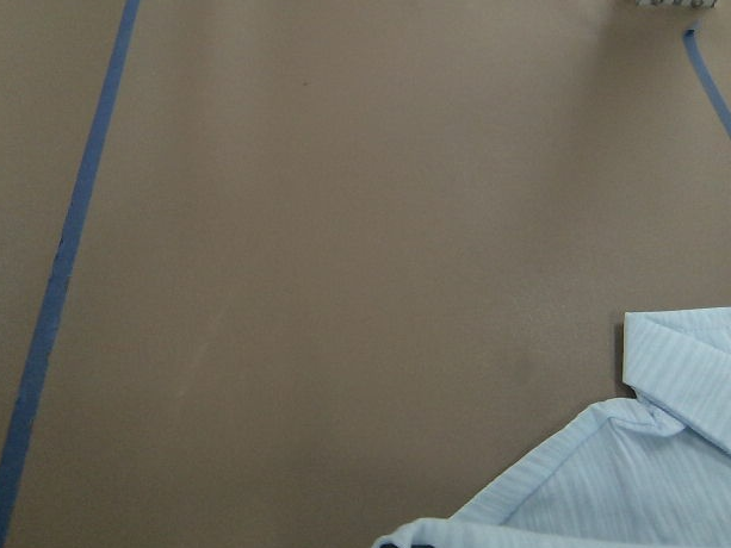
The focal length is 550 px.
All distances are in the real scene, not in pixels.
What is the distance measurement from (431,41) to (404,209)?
0.151m

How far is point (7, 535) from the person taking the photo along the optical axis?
0.700 feet

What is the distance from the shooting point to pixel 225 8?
1.286ft

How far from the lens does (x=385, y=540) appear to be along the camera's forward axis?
0.169m

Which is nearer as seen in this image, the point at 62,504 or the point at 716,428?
the point at 62,504

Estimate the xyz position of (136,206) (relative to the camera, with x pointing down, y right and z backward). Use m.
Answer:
(-0.036, -0.123, -0.299)

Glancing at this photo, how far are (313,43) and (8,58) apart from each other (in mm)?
194

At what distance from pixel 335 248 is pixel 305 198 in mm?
37

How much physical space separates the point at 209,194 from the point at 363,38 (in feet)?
0.544

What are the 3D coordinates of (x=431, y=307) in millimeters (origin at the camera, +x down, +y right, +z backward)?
(17, 33, -278)

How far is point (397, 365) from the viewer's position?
0.261 metres

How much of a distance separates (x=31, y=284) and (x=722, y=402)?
0.334 m

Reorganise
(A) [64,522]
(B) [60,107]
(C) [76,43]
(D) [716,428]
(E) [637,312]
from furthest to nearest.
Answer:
(C) [76,43] → (B) [60,107] → (E) [637,312] → (D) [716,428] → (A) [64,522]

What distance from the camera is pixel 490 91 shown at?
14.39 inches

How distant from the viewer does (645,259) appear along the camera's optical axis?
0.992 feet

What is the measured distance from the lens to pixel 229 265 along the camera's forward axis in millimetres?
284

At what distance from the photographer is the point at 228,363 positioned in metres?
0.256

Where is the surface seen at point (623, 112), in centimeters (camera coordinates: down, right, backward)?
(-10.6, 16.8, -36.2)

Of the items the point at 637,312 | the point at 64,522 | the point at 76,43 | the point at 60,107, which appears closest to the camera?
the point at 64,522

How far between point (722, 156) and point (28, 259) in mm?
405

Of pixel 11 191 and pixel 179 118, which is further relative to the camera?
pixel 179 118

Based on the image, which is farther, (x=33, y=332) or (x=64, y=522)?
(x=33, y=332)

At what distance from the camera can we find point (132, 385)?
248 mm
